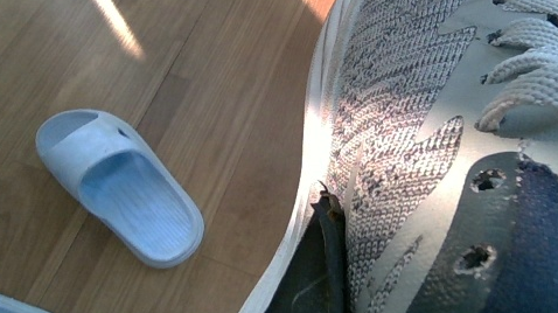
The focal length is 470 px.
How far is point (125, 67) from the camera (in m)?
0.639
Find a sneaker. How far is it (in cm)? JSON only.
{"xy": [489, 127], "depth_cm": 7.5}
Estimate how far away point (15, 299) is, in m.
0.496
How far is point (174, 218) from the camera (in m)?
0.537
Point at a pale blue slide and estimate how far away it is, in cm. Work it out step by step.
Pixel: (97, 157)
Edges: (93, 213), (153, 153)
Span in the image = sqrt((153 - 93)^2 + (213 - 153)^2) = 85 px
Real span: about 9.3 cm
Distance from the camera = focal length * real span / span in the image = 470 * 9.3 / 85 = 51.4 cm
